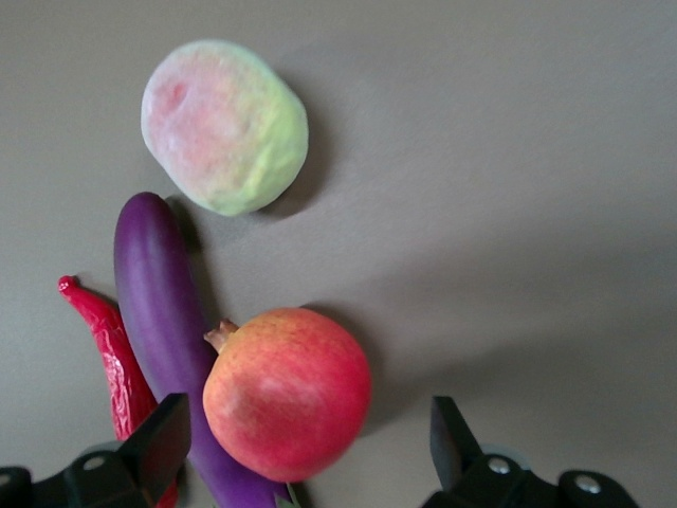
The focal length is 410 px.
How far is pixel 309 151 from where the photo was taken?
0.227 m

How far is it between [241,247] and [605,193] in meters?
0.194

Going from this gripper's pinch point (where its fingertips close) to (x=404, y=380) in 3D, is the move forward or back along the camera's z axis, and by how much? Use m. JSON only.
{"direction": "forward", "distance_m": 0.061}

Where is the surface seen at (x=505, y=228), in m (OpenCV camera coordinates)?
(0.084, -0.014, 0.210)

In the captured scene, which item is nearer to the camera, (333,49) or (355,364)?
(355,364)

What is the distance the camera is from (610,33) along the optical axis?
0.640 ft

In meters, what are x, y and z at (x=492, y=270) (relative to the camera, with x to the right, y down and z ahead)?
(0.079, 0.008, 0.213)

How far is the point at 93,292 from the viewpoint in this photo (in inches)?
10.11

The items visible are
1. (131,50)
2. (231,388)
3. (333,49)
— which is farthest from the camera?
(131,50)

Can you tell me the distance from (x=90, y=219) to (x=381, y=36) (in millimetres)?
205

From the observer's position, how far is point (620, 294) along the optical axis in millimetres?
201

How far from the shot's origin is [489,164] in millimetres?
210

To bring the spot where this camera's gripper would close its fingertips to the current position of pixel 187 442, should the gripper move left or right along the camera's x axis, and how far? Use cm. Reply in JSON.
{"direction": "left", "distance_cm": 4.5}

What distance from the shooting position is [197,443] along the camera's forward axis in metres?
0.207

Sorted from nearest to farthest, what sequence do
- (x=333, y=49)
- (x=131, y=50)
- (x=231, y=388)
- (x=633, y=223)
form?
(x=231, y=388), (x=633, y=223), (x=333, y=49), (x=131, y=50)

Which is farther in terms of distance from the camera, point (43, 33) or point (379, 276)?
point (43, 33)

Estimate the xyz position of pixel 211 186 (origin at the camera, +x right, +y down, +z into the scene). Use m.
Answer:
(-0.055, -0.029, 0.174)

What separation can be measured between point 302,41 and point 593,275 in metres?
0.197

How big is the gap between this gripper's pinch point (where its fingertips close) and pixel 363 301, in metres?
0.075

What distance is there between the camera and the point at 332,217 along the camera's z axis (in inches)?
8.93

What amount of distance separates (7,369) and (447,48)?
13.38 inches

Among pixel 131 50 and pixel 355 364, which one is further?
pixel 131 50

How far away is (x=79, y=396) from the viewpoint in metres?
0.263

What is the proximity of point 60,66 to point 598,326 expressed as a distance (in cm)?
34.4

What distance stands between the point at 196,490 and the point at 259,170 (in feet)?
0.676

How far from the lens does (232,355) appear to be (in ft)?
0.571

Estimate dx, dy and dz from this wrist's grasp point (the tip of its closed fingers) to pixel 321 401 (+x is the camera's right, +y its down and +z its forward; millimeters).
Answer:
(3, -1, 2)
